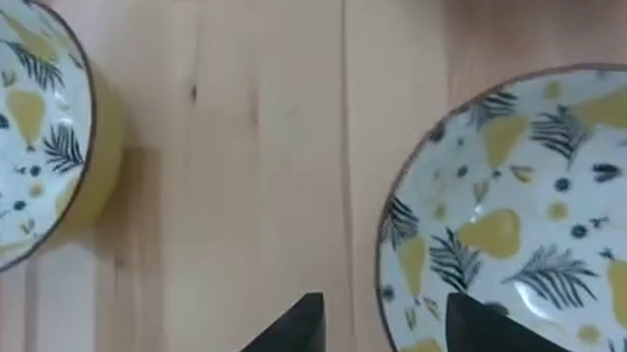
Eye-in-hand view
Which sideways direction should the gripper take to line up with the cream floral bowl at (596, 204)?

right

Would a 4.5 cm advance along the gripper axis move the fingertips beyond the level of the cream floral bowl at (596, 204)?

nope

